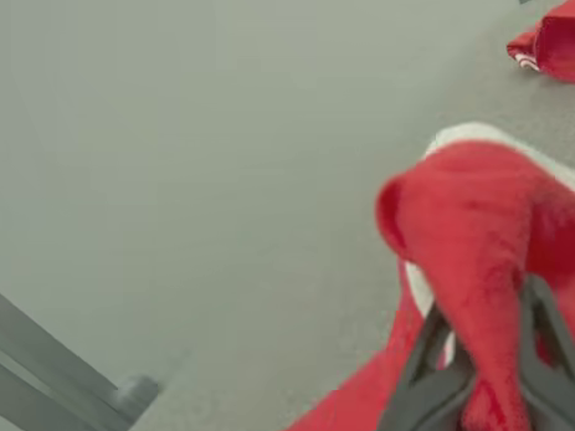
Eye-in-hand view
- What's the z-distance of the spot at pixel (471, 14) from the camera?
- 99.3 centimeters.
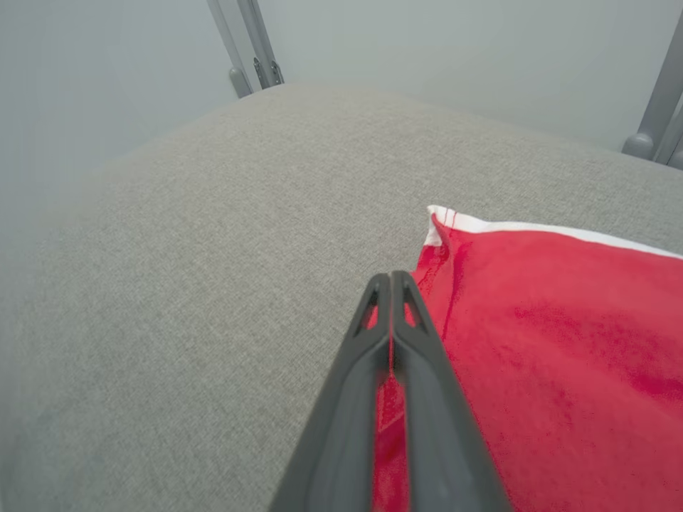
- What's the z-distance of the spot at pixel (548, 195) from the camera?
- 24.2 centimeters.
